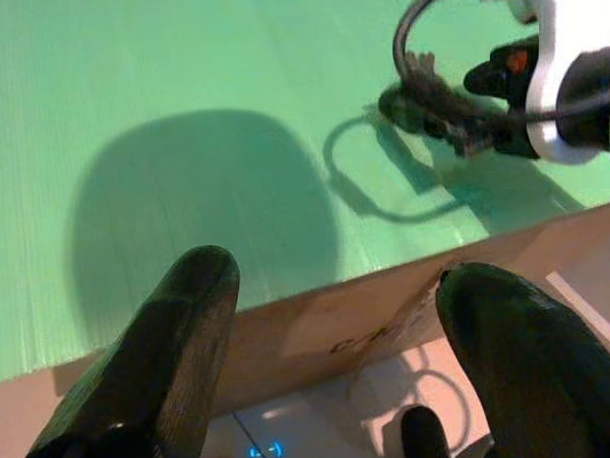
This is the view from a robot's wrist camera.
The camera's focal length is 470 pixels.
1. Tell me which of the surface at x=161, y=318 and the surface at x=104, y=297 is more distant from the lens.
the surface at x=104, y=297
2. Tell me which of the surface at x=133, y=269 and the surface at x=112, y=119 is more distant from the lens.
the surface at x=112, y=119
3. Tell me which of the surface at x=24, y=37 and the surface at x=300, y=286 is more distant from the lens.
the surface at x=24, y=37
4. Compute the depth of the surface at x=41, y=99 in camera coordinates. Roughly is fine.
28 centimetres
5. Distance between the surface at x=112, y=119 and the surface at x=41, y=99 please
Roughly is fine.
4 centimetres
